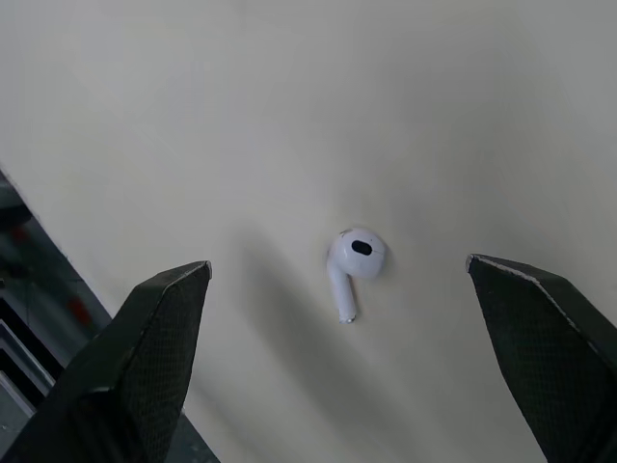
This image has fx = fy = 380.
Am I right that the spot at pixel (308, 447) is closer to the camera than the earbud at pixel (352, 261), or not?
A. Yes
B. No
B. No

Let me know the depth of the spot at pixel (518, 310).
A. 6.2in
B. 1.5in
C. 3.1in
C. 3.1in

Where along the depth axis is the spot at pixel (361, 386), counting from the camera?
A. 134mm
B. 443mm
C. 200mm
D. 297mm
A. 134mm

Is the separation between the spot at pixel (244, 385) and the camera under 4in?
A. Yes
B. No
B. No

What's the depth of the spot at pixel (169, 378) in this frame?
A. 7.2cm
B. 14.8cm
A. 7.2cm

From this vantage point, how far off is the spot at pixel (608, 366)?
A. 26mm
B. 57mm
B. 57mm

